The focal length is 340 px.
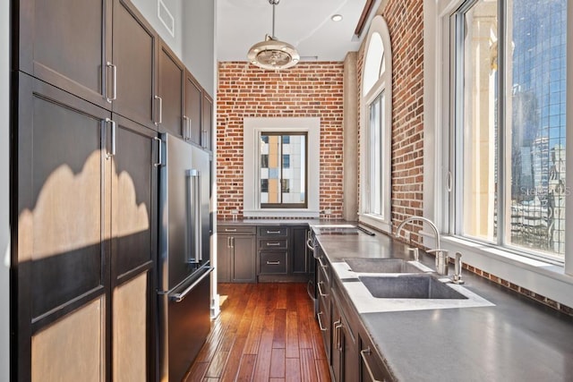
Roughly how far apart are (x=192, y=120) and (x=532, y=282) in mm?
2400

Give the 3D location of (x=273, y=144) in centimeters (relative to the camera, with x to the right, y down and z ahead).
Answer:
(-21, -74, 538)

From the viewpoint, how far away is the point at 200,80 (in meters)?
3.39

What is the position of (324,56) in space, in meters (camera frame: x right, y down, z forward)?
(0.57, -2.02, 5.10)

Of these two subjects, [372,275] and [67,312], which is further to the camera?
[372,275]

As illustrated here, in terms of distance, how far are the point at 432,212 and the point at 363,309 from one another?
1.33 meters

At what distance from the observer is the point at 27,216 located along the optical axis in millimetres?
1051

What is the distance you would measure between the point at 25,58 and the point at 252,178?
14.0 feet

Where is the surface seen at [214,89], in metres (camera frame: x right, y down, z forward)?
(-0.74, -1.04, 3.46)

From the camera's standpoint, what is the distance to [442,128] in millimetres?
2281

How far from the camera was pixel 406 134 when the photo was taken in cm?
290

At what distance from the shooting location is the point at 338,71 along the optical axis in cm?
529

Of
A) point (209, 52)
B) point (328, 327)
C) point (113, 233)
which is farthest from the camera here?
point (209, 52)

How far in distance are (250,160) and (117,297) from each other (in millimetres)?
3794

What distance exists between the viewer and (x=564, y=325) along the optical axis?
112 centimetres

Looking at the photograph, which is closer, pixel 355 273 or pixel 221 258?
pixel 355 273

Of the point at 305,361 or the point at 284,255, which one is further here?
the point at 284,255

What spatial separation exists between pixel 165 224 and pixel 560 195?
1.99 meters

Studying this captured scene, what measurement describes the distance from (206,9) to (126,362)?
3.10 meters

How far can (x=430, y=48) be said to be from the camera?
92.7 inches

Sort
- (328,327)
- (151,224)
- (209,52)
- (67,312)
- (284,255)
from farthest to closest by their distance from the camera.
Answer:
(284,255) > (209,52) > (328,327) > (151,224) > (67,312)

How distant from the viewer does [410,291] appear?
1725mm

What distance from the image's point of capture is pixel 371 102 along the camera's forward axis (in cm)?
429
